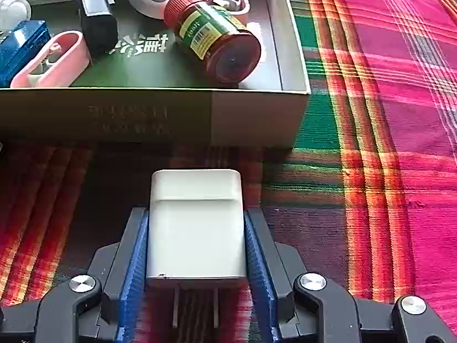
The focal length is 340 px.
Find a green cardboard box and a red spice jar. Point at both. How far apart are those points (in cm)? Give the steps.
Green cardboard box: at (146, 92), depth ≈ 12.6 cm
Red spice jar: at (229, 51), depth ≈ 15.3 cm
Gap across the image ≈ 4.1 cm
Depth gap = 15.3 − 12.6 = 2.7 cm
Distance = √(gap across the image² + depth gap²) = √(4.1² + 2.7²) = 4.9 cm
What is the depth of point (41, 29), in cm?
19.5
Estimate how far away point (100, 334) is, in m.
0.065
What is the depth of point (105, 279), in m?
0.080
